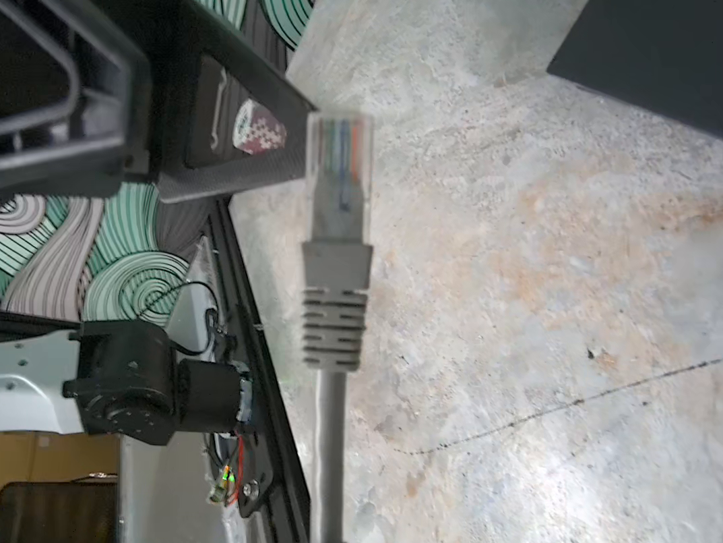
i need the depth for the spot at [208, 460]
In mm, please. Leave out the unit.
474
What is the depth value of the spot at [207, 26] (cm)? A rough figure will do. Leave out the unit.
16
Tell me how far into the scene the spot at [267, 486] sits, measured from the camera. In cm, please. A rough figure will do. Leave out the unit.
36
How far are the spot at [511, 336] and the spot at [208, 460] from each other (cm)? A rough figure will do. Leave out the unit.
38
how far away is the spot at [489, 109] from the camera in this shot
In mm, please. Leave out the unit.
273
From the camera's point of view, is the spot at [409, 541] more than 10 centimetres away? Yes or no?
yes
